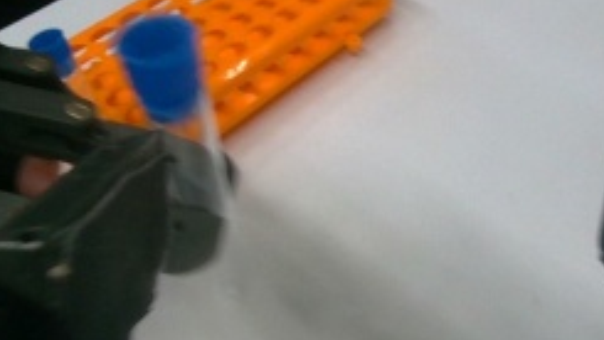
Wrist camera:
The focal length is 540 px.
### I'd like the distance from the camera to the held tube at (168, 85). Measure in inches. Format: JSON
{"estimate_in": 4.2}

### The surface at (592, 85) or the surface at (408, 282), farther from camera? Format: JSON
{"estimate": "surface at (592, 85)"}

### Is the surface at (348, 55) nearer to the camera than the surface at (3, 333), or the other way round? Format: JSON
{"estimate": "surface at (3, 333)"}

### Guess how far the surface at (523, 149) is from the lens. Measure in inches. Format: JSON
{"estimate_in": 11.8}

